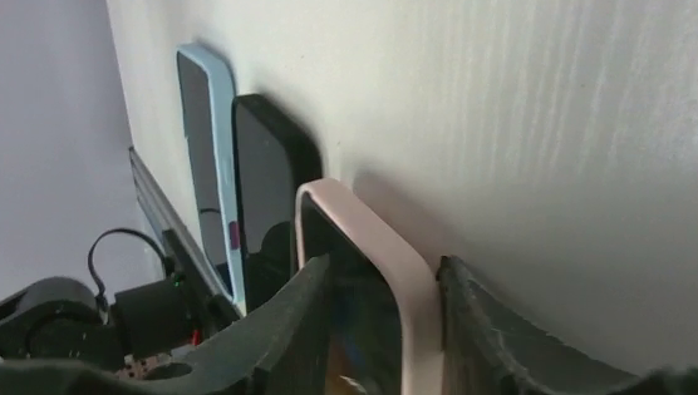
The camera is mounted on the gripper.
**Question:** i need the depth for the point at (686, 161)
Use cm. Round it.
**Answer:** I'd estimate 8 centimetres.

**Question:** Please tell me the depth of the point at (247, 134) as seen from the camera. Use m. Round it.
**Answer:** 0.25 metres, roughly.

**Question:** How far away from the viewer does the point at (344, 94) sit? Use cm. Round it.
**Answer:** Maybe 18 centimetres.

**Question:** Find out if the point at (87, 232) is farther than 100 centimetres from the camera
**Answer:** No.

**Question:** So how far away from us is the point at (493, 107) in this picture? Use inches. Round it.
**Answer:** It's 5 inches away.

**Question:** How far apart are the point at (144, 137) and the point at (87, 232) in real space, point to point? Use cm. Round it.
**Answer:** About 25 centimetres, straight-line.

